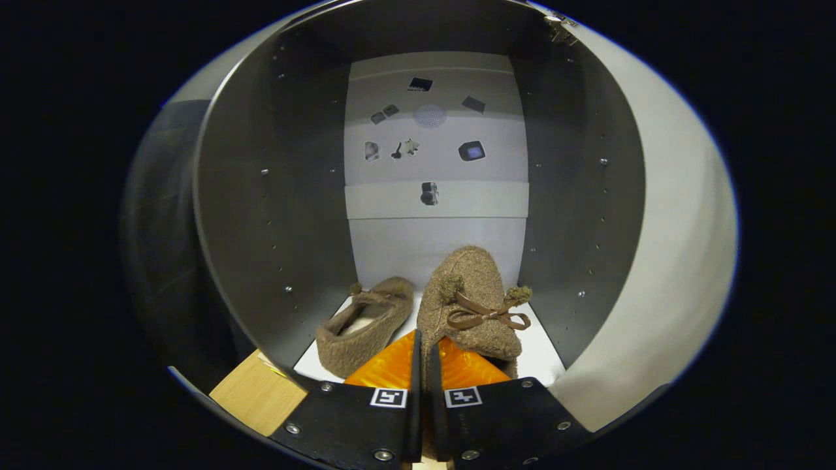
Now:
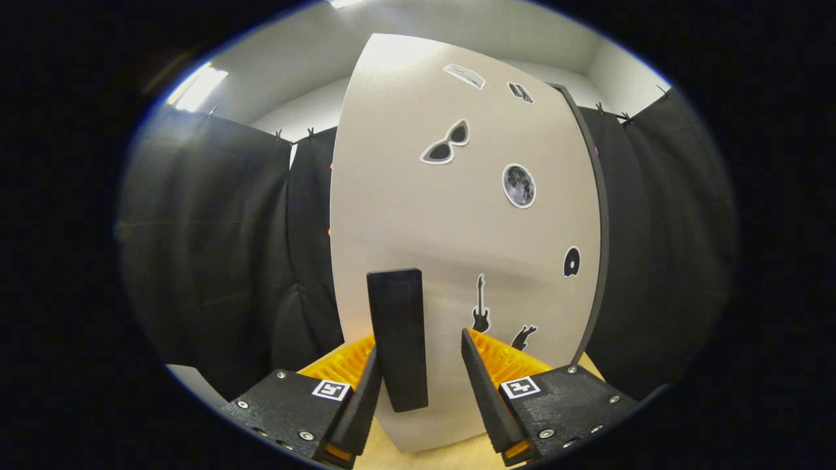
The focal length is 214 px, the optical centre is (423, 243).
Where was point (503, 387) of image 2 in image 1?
on the gripper
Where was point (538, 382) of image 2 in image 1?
on the gripper
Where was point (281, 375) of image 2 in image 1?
on the gripper
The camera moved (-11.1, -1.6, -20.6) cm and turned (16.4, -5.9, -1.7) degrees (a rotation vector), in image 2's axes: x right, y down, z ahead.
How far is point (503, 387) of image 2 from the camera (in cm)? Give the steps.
In image 1: it moves with the camera, so can't triangulate
Depth by eye ≈ 6.5 cm
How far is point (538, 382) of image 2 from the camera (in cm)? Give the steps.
In image 1: it moves with the camera, so can't triangulate
Depth by eye ≈ 6.2 cm
